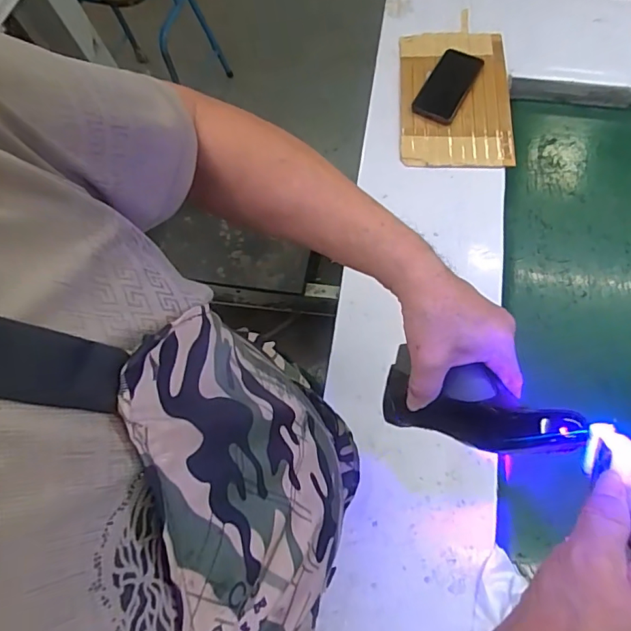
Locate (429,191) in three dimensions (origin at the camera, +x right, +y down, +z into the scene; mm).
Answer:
(203, -218, 830)

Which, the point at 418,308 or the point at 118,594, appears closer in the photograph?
the point at 118,594

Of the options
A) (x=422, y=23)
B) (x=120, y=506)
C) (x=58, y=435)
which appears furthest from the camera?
(x=422, y=23)

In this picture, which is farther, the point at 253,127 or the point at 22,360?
the point at 253,127

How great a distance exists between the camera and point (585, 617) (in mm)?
239

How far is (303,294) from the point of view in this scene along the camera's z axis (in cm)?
133.4

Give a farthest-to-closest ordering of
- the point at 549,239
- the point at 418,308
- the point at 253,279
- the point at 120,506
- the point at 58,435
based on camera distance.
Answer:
the point at 253,279 > the point at 549,239 > the point at 418,308 > the point at 120,506 > the point at 58,435

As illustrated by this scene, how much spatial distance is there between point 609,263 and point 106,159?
30.65 inches

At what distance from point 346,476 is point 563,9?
1.01 m

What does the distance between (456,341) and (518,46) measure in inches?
36.74

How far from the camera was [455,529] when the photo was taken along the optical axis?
0.62 m

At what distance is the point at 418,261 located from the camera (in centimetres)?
38.0

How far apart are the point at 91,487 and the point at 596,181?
0.92m

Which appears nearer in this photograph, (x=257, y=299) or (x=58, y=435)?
(x=58, y=435)

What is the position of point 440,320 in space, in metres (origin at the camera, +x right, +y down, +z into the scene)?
(0.098, 0.003, 0.370)

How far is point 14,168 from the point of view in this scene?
0.729 feet

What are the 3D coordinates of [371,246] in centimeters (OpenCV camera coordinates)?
(4.5, -5.5, 38.1)

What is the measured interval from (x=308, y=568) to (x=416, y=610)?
0.35 metres

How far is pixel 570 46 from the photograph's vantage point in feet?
3.13

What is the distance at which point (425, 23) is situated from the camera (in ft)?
3.20

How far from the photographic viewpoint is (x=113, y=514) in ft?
0.72

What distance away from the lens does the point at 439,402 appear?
40.0 cm

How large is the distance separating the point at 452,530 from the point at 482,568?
0.05 meters
